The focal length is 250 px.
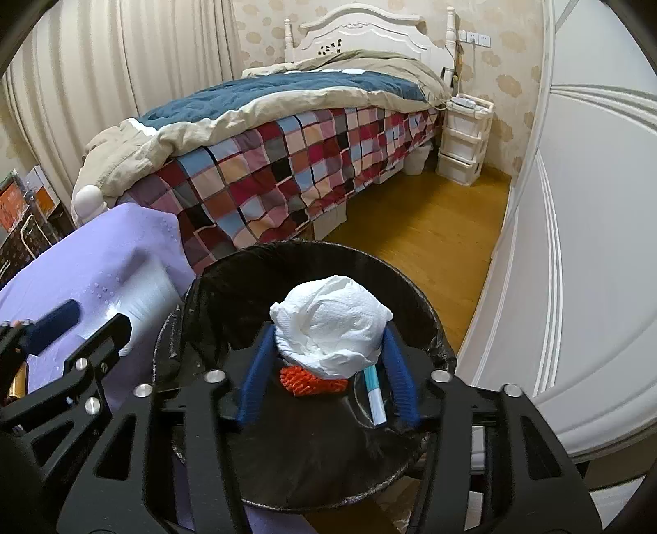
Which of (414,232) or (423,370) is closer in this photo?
(423,370)

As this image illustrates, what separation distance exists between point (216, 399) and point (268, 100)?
0.64m

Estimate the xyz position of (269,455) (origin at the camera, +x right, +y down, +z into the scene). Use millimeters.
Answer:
(-56, 178, 183)

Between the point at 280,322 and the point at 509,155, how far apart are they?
1988 millimetres

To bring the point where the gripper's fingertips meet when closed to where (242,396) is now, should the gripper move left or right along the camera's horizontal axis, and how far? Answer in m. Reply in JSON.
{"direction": "left", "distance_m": 0.028}

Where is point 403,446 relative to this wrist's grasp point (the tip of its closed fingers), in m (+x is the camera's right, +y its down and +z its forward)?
(0.058, 0.106, 0.027)

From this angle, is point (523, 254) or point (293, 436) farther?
point (523, 254)

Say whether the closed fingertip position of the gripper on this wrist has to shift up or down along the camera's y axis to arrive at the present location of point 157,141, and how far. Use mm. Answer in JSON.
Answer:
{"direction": "up", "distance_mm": 264}

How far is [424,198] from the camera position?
134.5 centimetres

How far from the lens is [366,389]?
28.3cm

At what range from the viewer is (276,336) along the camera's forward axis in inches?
4.23

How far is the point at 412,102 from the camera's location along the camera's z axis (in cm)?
96.0

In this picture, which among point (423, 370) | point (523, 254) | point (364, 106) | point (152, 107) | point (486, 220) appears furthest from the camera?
point (152, 107)

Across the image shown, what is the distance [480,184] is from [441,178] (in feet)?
0.99

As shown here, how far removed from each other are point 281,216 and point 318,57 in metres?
1.55

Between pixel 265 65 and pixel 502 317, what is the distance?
277.2cm

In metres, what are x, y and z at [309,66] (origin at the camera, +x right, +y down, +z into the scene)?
(-0.142, -1.438, 1.417)

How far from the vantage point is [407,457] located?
5.27 inches

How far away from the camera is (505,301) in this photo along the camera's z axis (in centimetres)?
45.2

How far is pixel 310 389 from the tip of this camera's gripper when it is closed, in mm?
183

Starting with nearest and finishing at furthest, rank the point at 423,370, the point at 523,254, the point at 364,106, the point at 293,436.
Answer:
the point at 423,370 < the point at 293,436 < the point at 523,254 < the point at 364,106

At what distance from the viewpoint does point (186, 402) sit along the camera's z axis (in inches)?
2.37

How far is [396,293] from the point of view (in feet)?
0.83

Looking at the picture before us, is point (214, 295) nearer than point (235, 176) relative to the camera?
Yes

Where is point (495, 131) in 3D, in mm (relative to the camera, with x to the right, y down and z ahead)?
(1172, -943, 1316)

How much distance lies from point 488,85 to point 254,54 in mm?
2108

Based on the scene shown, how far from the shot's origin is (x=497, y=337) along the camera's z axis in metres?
0.39
